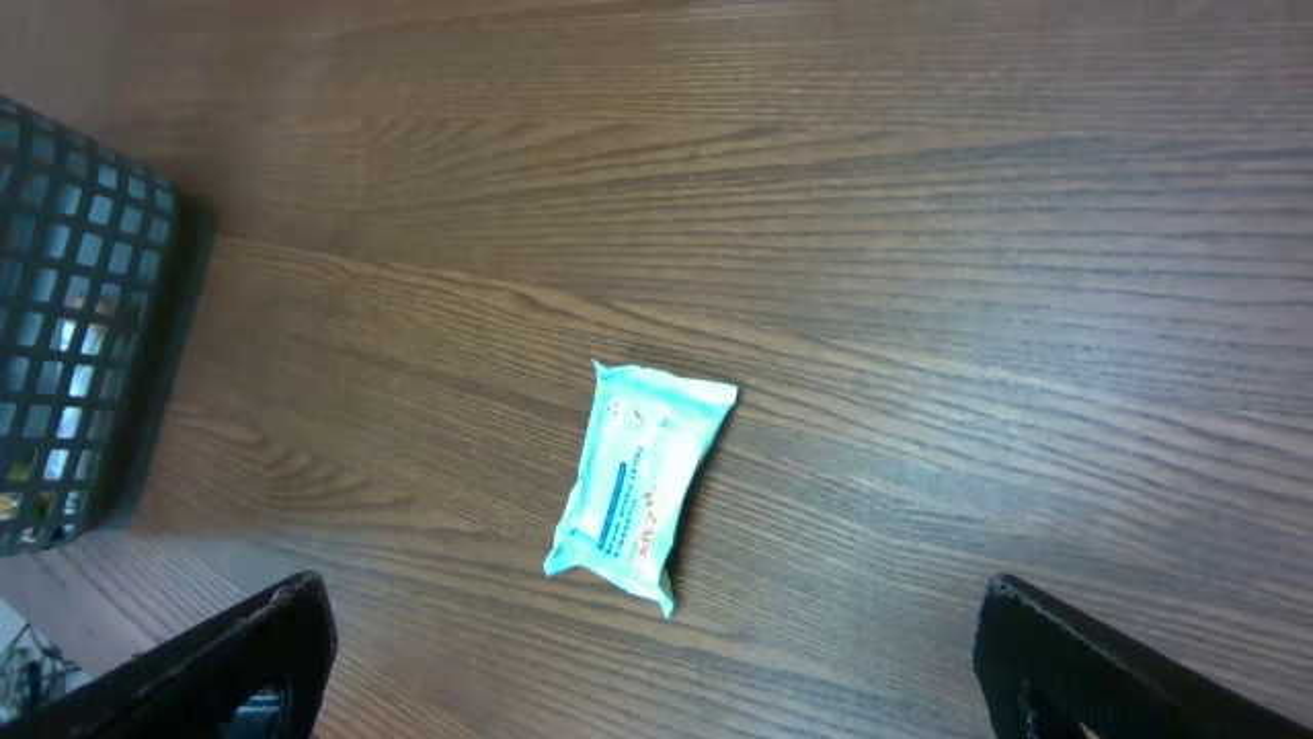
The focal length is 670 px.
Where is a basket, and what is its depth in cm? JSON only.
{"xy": [107, 237], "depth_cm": 54.1}
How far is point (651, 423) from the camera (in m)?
0.367
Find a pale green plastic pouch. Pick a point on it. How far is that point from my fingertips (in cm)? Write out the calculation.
Where the fingertips would meet: pixel (648, 610), depth ≈ 9.5 cm
Pale green plastic pouch: pixel (659, 411), depth ≈ 36.8 cm
Forward = object depth - fingertip depth = 36.8 - 9.5 = 27.3 cm
Right of the fingertips ≈ 0.5 cm
Down from the fingertips ≈ -1.0 cm
Total distance = √(forward² + right² + down²) = √(27.3² + 0.5² + (-1.0)²) = 27.3 cm
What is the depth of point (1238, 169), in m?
0.291
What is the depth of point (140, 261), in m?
0.564
